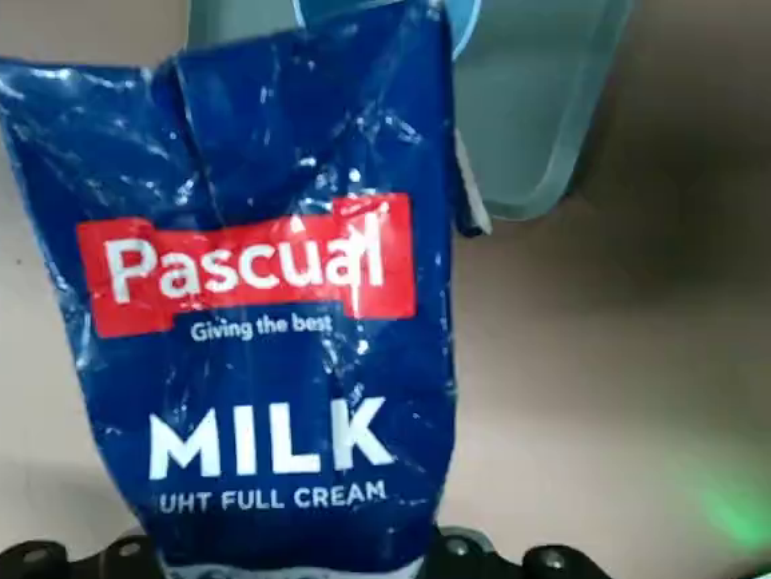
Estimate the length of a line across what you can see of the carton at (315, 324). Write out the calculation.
True size ≈ 5.6 cm
Endpoints: (75, 358), (451, 306)
Size in pixels = √((451 - 75)² + (358 - 306)²) = 380 px
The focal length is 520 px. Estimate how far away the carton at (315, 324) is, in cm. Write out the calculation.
Depth = focal length × true size / size in pixels = 520 × 5.6 / 380 = 7.7 cm
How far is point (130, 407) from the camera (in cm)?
7.7
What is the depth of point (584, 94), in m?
0.328
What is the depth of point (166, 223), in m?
0.072
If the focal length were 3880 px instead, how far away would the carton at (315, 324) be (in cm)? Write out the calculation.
Depth = focal length × true size / size in pixels = 3880 × 5.6 / 380 = 57.2 cm
